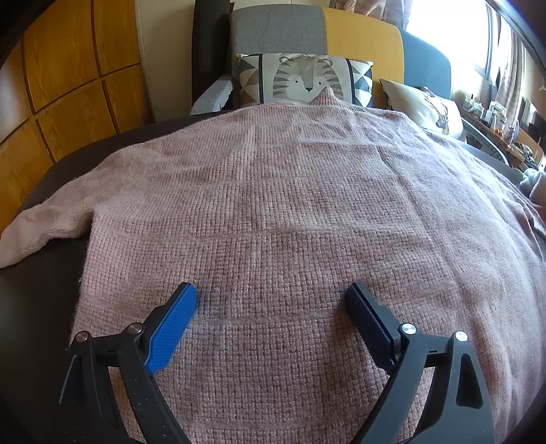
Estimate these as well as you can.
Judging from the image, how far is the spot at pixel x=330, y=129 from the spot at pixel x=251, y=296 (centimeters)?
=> About 22.3 cm.
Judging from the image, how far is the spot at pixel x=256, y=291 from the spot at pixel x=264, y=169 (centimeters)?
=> About 11.5 cm.
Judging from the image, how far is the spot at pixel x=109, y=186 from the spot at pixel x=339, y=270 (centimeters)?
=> About 24.7 cm.
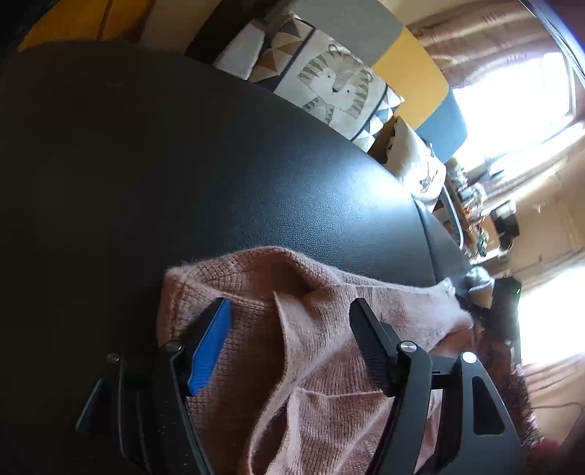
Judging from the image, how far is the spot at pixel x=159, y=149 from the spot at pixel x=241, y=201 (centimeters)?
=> About 7.9 cm.
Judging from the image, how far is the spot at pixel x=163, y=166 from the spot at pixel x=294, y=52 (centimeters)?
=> About 60.7 cm.
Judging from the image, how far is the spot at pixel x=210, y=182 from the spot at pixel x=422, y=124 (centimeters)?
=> About 108.3 cm.
